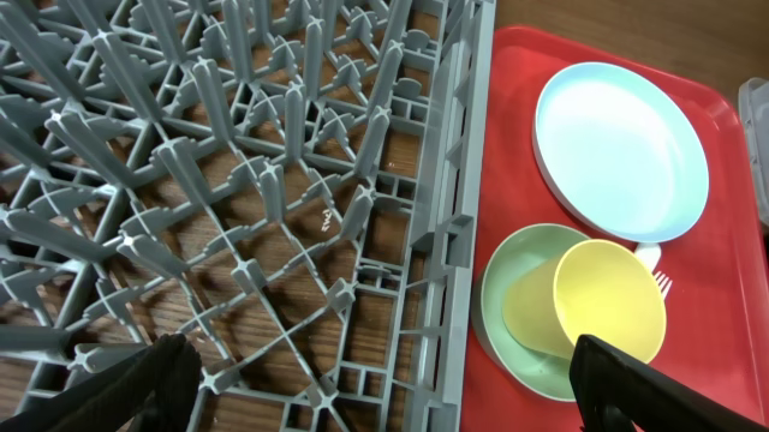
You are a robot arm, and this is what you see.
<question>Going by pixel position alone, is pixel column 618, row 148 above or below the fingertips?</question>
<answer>Pixel column 618, row 148 appears above the fingertips in the picture.</answer>
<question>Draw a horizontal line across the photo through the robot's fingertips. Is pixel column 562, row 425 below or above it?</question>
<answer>Pixel column 562, row 425 appears below the robot's fingertips in the photo.</answer>
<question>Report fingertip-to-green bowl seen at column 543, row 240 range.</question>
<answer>23.7 cm in a straight line.</answer>
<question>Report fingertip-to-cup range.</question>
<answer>23.0 cm in a straight line.</answer>
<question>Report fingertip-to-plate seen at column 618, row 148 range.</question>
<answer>37.9 cm in a straight line.</answer>
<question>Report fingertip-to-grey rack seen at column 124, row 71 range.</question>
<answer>23.6 cm in a straight line.</answer>
